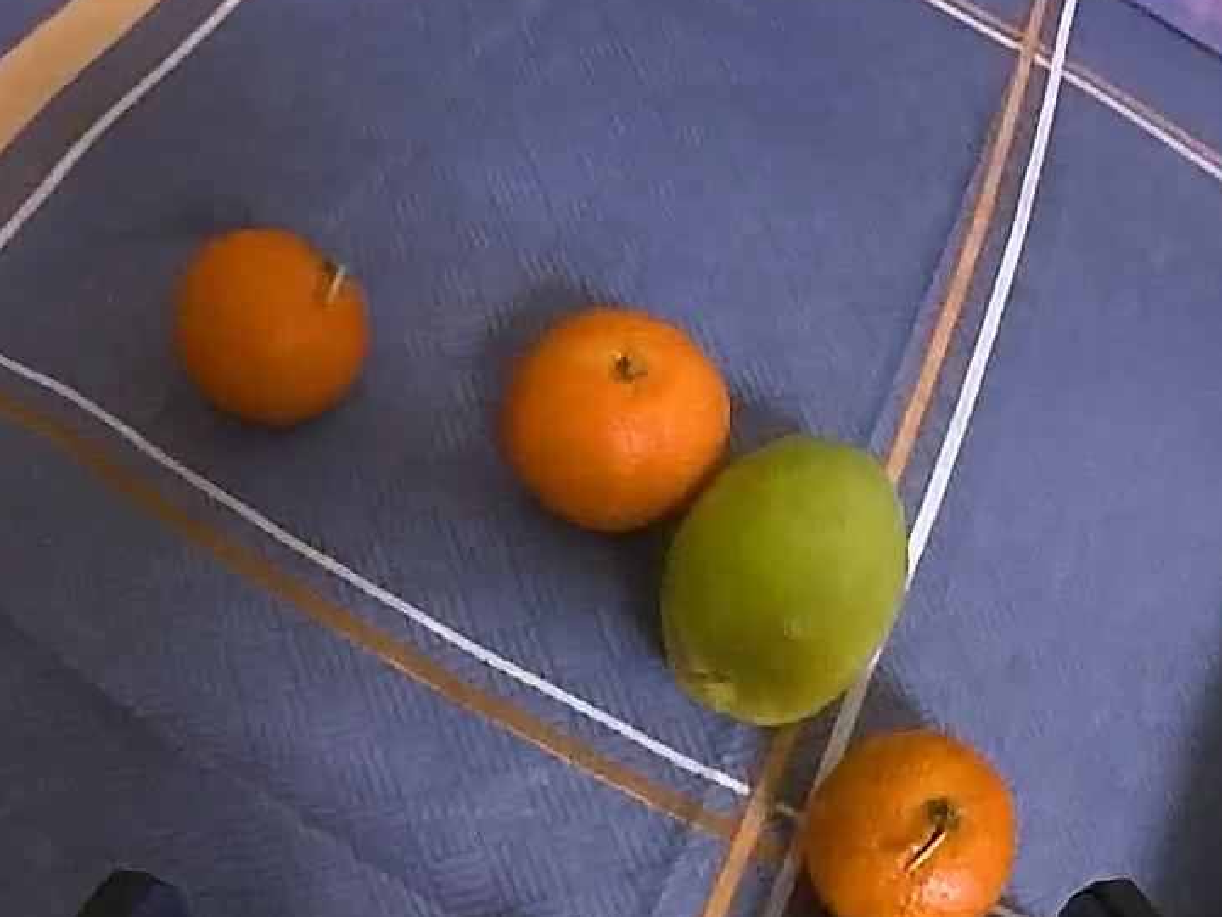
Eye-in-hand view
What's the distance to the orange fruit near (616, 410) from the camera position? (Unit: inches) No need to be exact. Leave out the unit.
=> 7
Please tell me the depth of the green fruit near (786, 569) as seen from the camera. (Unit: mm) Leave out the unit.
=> 156
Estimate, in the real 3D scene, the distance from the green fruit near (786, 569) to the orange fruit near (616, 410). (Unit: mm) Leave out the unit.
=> 37
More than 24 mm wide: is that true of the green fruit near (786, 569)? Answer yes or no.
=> yes
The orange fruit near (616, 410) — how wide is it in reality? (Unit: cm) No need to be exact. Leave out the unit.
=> 4
